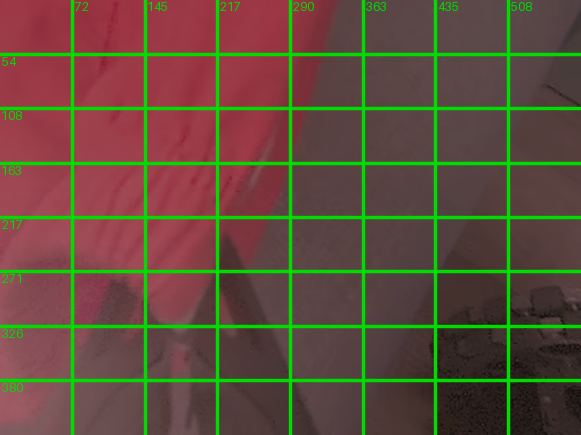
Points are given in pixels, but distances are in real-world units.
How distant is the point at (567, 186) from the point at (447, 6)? 0.570 m.
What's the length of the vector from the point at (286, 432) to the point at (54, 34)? 0.188 m.
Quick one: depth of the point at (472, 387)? 0.581 m.
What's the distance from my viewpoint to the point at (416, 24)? 0.329 m.
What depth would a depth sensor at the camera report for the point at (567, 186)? 0.859 m.
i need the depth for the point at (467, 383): 0.582 m.
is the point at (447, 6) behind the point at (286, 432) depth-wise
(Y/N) Y.
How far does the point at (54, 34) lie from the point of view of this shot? 0.221 m.
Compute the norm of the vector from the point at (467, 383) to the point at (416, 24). 0.344 m.
